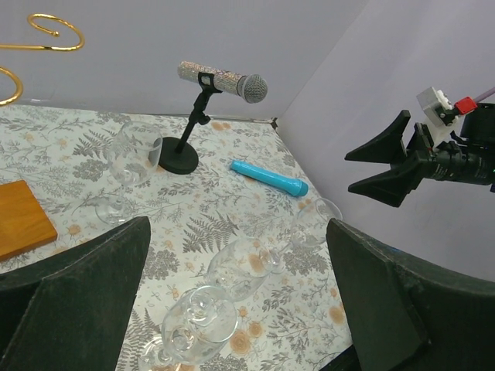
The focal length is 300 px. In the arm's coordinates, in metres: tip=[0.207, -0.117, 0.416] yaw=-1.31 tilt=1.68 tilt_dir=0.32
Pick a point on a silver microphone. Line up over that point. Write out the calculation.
Silver microphone: pixel (251, 88)
Spot straight below the gripper: below the image
Offset right in the image ≈ 0.072 m
Offset up in the image ≈ 0.412 m
Image right, in the arm's axes = (cos(yaw), sin(yaw)) = (cos(-1.31), sin(-1.31)) = (0.258, -0.966)
Image up, in the arm's axes = (-sin(yaw), cos(yaw)) = (0.966, 0.258)
Move = offset right × image right + offset up × image up = 0.072 × (0.258, -0.966) + 0.412 × (0.966, 0.258) = (0.417, 0.037) m
New position = tip + move = (0.207, -0.117) + (0.417, 0.037) = (0.624, -0.080) m
Length of the move = √(0.417² + 0.037²) = 0.419 m
Lined up before the move (within 0.02 m)? 0.419 ≥ 0.02, so no
